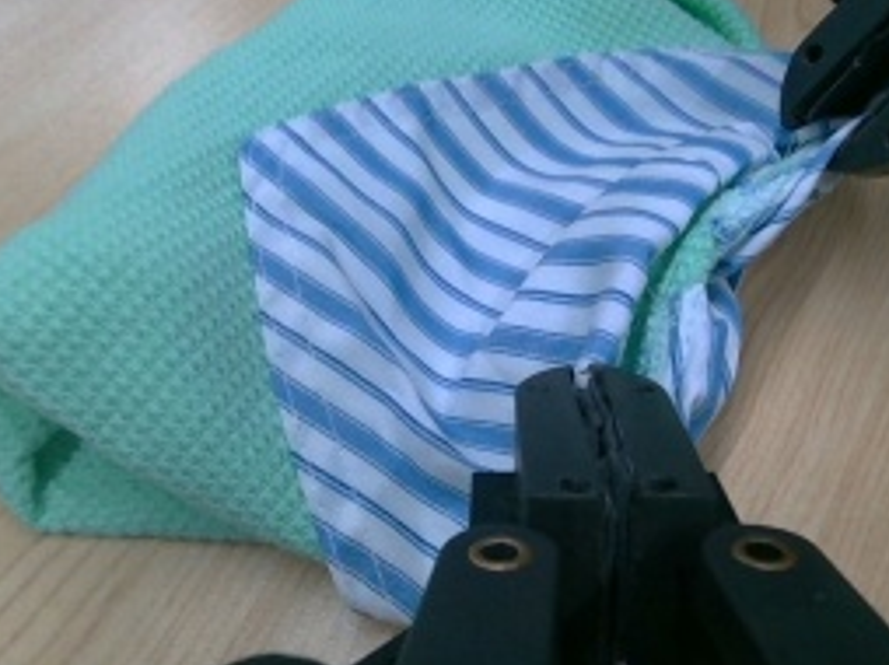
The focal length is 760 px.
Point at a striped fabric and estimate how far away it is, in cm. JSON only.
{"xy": [463, 264], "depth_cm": 13.4}
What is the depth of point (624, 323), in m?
0.113
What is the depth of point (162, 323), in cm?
10.0
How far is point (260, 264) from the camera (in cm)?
10.9
